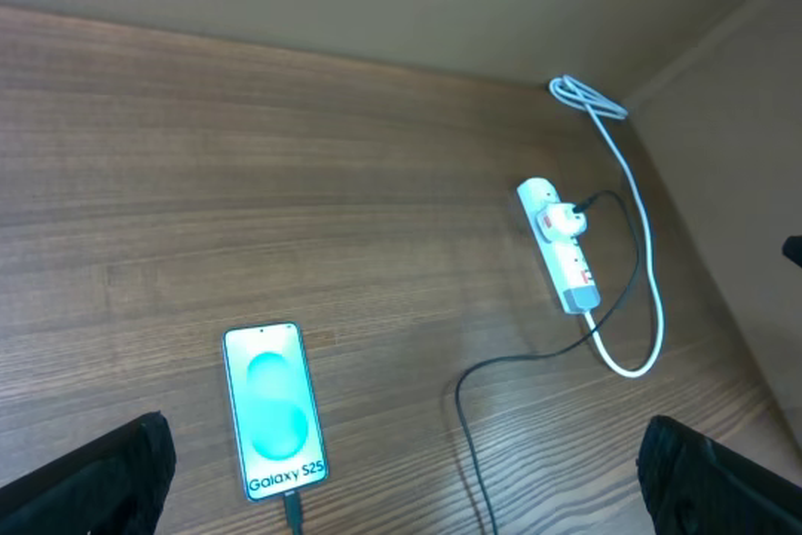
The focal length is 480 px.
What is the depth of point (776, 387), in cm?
83.2
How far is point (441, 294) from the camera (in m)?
0.570
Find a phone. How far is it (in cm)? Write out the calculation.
Location: (282, 458)
Edges: (263, 325), (287, 490)
Span in pixels = sqrt((287 - 263)^2 + (490 - 325)^2) = 167 px
Actual span ≈ 14.4 cm
Distance = focal length * actual span / span in pixels = 480 * 14.4 / 167 = 41.4 cm
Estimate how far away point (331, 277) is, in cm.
51.0
